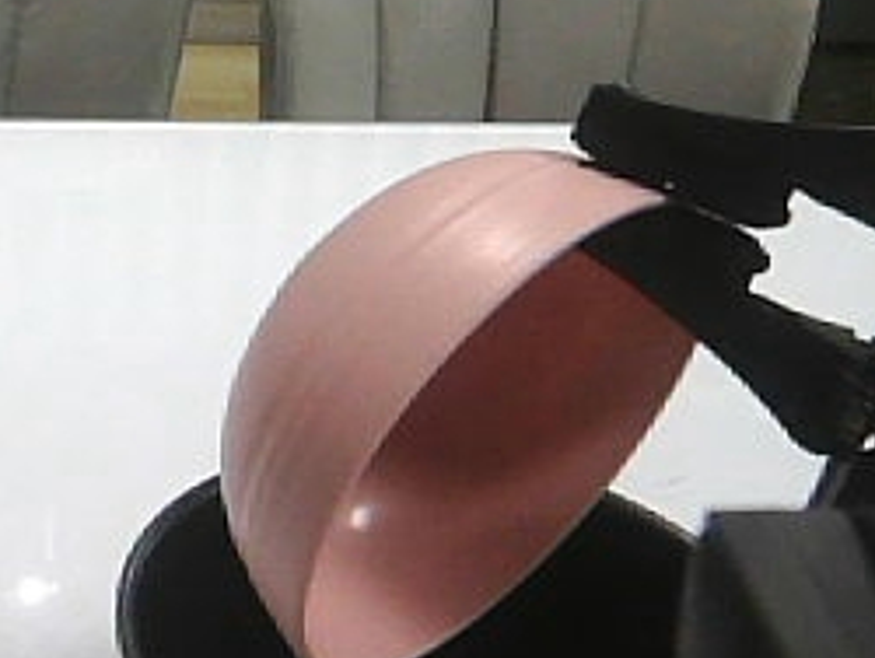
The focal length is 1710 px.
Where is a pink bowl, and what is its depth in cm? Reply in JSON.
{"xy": [397, 509], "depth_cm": 41.9}
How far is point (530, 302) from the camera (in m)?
0.417
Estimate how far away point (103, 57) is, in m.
1.356
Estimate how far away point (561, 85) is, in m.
1.485
